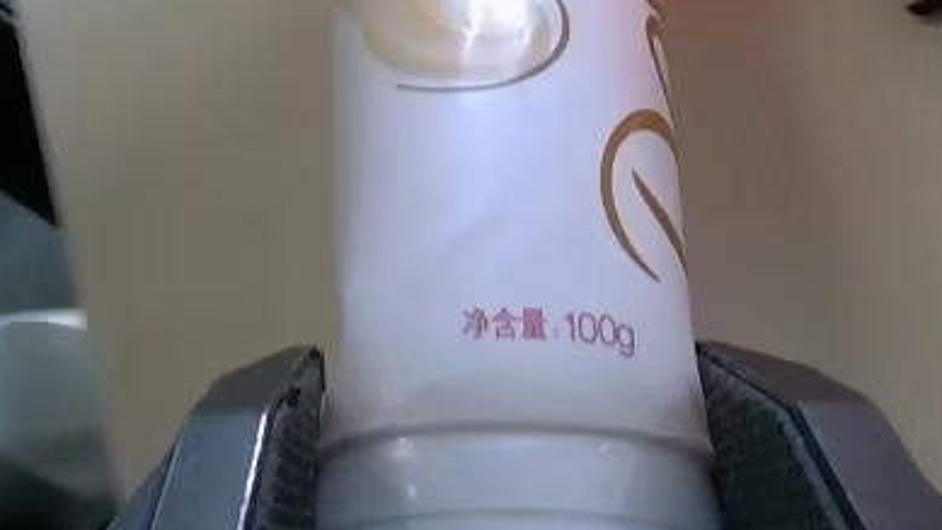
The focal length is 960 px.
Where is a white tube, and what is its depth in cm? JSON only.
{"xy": [519, 448], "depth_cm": 8.0}
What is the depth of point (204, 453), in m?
0.073
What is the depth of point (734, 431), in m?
0.083
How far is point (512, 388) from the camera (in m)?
0.083
